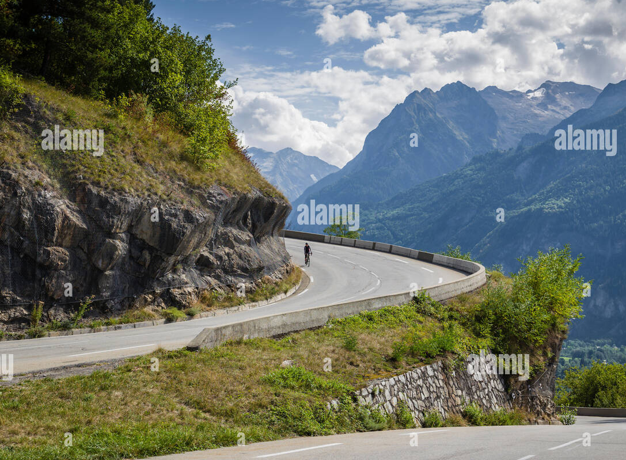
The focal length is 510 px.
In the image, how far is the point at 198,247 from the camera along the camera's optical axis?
92.6 ft

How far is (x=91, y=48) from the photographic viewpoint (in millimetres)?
30132

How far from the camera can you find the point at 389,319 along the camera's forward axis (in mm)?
23865

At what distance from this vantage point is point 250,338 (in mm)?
18500

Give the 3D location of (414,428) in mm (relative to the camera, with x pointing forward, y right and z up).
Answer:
(16036, 3265, -6379)

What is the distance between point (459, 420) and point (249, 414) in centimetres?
1007

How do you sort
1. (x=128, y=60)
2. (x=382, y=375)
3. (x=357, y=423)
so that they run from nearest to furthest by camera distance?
1. (x=357, y=423)
2. (x=382, y=375)
3. (x=128, y=60)

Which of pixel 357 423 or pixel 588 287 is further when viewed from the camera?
pixel 588 287

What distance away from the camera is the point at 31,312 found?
21097 millimetres

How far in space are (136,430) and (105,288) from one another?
14529 mm

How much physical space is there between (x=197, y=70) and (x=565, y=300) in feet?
92.4

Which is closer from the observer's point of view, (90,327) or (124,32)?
(90,327)

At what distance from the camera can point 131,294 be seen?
24.6 metres

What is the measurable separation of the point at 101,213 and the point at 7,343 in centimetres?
703

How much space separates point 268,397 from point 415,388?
6.87 metres

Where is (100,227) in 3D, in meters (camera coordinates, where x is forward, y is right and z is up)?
(23.63, -9.78, 0.12)

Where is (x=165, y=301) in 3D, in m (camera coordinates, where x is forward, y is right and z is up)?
(25.96, -7.51, -3.65)

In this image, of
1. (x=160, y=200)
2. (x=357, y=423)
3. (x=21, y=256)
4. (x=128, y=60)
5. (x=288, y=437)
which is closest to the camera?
(x=288, y=437)

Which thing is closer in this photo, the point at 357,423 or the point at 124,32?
the point at 357,423

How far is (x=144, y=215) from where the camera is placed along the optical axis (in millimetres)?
25290

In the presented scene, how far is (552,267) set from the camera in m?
32.3

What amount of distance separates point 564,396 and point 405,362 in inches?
2019

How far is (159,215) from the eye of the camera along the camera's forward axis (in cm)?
2581
